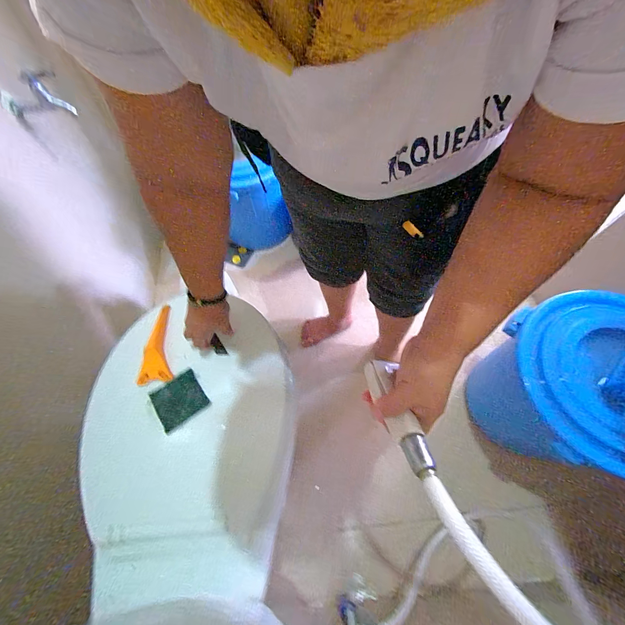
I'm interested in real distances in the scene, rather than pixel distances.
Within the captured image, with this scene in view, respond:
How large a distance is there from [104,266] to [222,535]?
881 mm

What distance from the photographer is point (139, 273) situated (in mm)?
1048

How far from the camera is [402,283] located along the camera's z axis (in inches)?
25.19

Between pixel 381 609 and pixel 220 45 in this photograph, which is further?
pixel 381 609

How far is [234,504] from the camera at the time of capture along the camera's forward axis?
1.401 ft

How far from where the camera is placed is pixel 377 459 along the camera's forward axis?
2.689 ft

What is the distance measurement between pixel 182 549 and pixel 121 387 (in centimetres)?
26.8

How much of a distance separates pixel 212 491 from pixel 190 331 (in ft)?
0.823

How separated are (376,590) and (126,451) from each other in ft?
2.062

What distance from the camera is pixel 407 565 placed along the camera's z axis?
0.669 metres

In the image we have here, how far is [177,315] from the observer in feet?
1.844

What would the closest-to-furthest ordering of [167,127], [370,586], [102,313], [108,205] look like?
1. [167,127]
2. [370,586]
3. [102,313]
4. [108,205]

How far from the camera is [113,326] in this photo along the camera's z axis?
2.961 ft

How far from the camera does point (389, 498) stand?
765 millimetres

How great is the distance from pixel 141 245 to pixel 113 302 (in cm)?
26.6

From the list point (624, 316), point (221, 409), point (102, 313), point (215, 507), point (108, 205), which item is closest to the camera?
point (215, 507)

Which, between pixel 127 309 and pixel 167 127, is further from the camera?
pixel 127 309

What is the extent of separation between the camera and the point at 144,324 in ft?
1.845

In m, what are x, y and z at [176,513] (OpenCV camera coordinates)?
(-0.197, 0.292, 0.412)

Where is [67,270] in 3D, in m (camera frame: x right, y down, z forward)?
(-0.677, -0.116, 0.784)

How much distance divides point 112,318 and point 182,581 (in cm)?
76.8

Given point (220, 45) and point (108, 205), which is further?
point (108, 205)

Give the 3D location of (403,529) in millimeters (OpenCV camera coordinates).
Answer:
(231, 550, 718)
